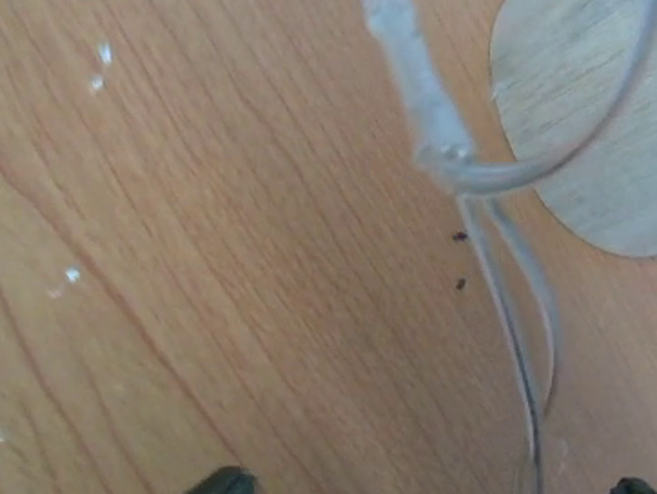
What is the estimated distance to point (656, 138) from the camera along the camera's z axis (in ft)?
0.512

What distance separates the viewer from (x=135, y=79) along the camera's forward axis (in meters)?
0.147

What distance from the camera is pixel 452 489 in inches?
6.12

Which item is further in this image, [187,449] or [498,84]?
[498,84]

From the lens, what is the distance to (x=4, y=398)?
0.406 feet

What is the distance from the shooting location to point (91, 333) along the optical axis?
132 mm

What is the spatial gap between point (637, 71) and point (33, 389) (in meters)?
0.137

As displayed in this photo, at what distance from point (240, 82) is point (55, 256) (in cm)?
5.3

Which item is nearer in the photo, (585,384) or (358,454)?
(358,454)

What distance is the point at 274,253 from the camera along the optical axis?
15.1 centimetres

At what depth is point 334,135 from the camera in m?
0.165

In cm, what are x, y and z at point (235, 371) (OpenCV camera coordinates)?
(-1.8, 2.4, 14.1)

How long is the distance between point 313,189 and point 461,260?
0.042m

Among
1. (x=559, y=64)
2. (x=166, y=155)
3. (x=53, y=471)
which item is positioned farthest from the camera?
(x=559, y=64)

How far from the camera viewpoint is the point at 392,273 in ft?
0.533

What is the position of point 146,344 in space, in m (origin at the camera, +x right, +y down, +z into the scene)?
(-0.033, 0.018, 0.135)

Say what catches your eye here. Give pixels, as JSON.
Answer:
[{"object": "wire", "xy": [529, 355]}]

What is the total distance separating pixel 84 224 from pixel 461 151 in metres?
0.089
